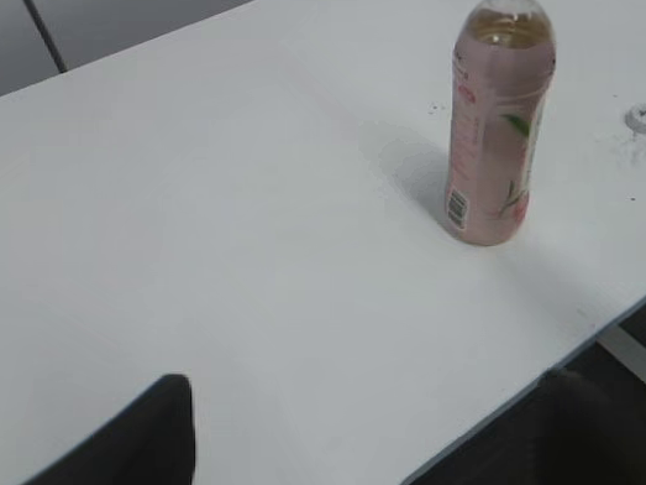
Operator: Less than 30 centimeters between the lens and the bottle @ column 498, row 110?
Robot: no
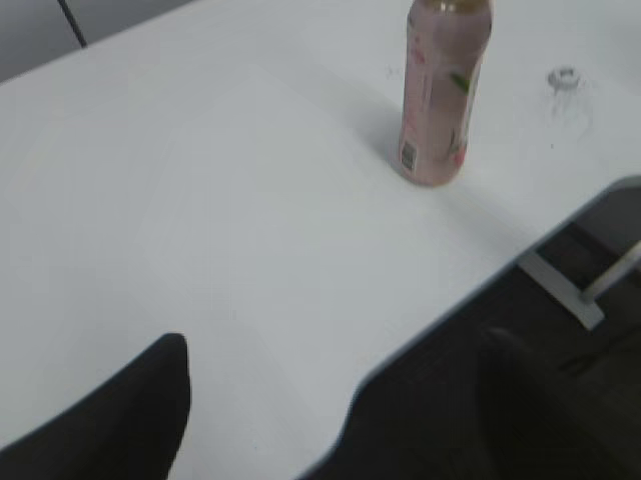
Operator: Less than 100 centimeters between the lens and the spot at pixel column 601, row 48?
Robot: yes
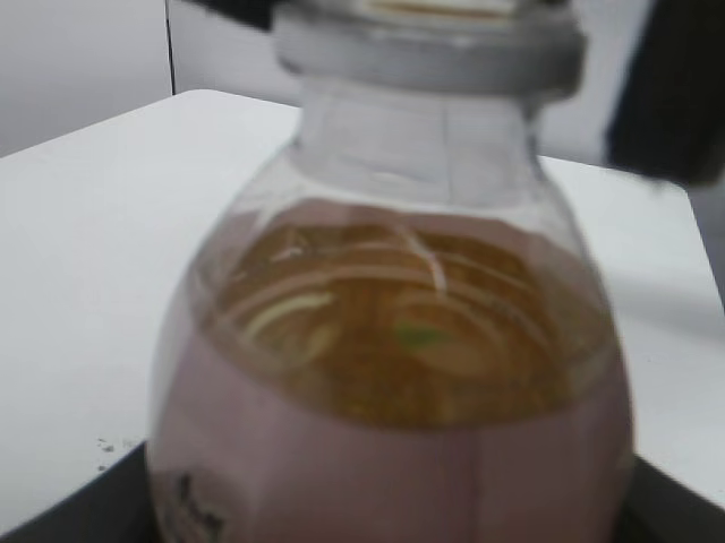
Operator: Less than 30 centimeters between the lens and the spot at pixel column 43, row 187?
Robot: no
